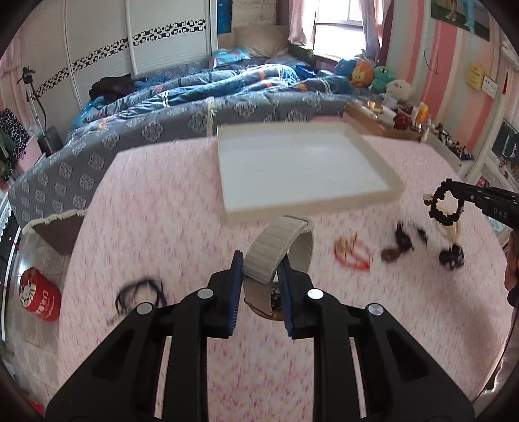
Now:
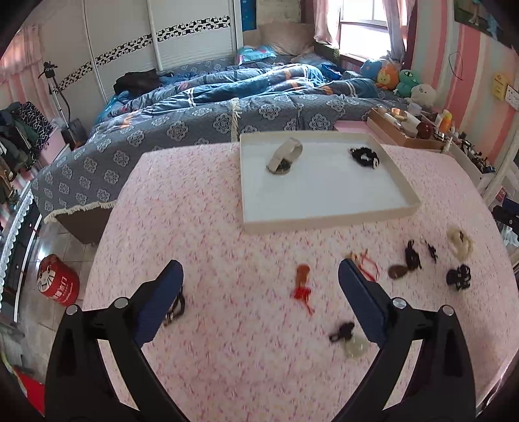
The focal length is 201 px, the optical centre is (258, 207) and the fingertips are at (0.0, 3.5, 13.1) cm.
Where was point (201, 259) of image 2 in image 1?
[181, 254]
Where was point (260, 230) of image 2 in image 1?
[243, 220]
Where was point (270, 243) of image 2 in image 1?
[254, 232]
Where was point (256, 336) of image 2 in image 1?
[249, 335]
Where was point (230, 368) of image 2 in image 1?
[224, 373]
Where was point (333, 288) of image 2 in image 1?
[326, 276]
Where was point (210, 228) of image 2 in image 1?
[189, 221]
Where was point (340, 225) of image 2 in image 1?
[325, 211]
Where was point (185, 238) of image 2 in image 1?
[163, 233]
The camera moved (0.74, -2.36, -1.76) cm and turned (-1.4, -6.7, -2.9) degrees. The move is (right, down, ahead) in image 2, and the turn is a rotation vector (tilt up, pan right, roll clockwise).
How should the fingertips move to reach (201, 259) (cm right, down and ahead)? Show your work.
In image 1: (181, 254)
Lens distortion: small
Without the rotation = (181, 254) rotated by (1.4, 6.7, 2.9) degrees = (205, 244)
Shift in y = 244 - 259 = -15 px
Pixels from centre = 244 - 207 = 37 px
Depth = (focal length * move down - pixels from centre * move ahead) / shift = (201 * (-2.36) - 37 * (-1.76)) / (-15) = (-474.36 - (-65.12)) / (-15) = -409.24 / (-15) = 27.3 cm
Right of the camera ≈ -8.3 cm
Down from the camera ≈ 7.5 cm
Offset = (right, down, depth) - fingertips = (-8.3, 7.5, 27.3) - (0.0, 3.5, 13.1) = (-8.3, 4.0, 14.2) cm
Between the fingers? no
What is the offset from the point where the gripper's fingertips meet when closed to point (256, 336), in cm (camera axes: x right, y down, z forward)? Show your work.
In image 1: (249, 335)
Lens distortion: too large to triangulate
Depth ≈ 20.6 cm
Right of the camera ≈ -0.3 cm
Down from the camera ≈ 15.6 cm
Offset = (right, down, depth) - fingertips = (-0.3, 15.6, 20.6) - (0.0, 3.5, 13.1) = (-0.3, 12.1, 7.5) cm
Between the fingers? no
